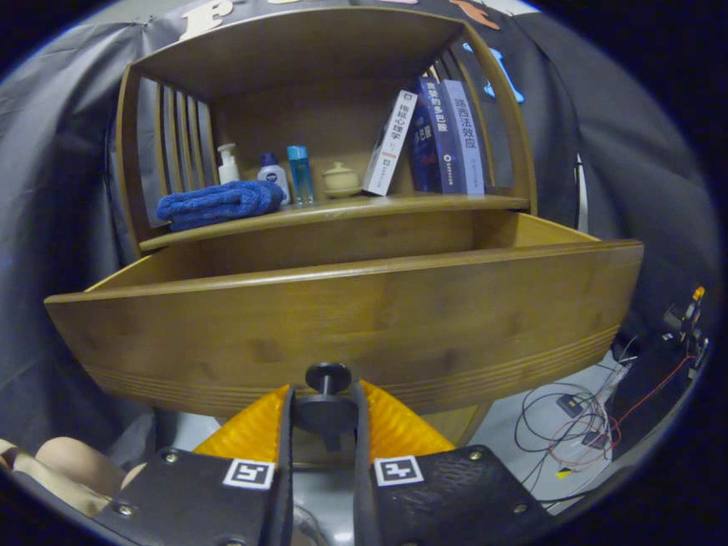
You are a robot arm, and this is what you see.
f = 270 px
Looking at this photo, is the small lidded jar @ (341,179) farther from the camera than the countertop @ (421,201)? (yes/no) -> yes
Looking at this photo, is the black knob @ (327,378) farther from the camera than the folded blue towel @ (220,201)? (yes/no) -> no
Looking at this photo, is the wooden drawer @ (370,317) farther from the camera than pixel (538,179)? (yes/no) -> no
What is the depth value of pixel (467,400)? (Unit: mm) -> about 174 mm
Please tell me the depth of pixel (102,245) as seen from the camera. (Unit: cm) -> about 49.8 cm
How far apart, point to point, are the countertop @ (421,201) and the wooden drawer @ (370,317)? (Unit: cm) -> about 21.8 cm
